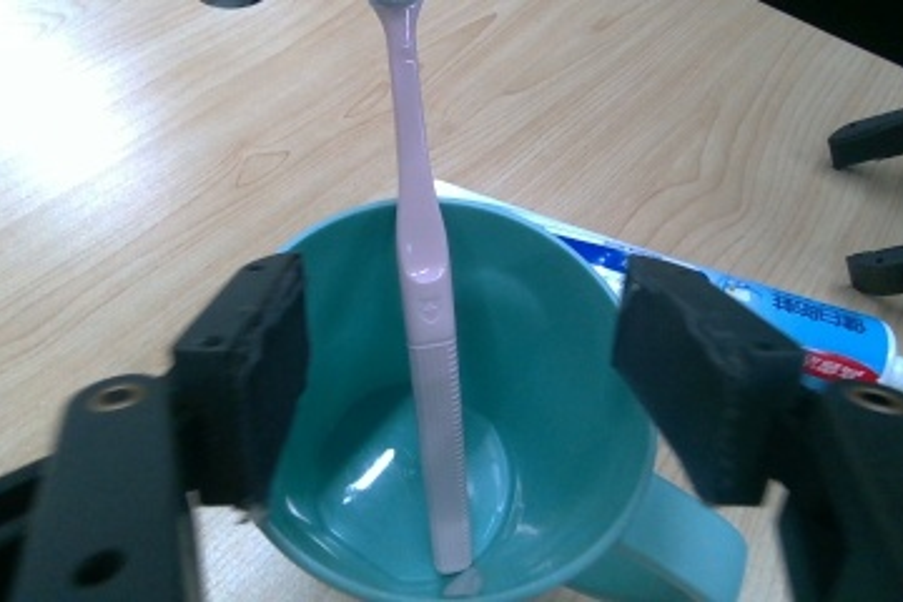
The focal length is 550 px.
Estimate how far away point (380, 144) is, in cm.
27.5
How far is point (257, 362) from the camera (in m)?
0.074
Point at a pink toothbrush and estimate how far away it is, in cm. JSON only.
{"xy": [425, 287], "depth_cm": 12.6}
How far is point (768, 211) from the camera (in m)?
0.274
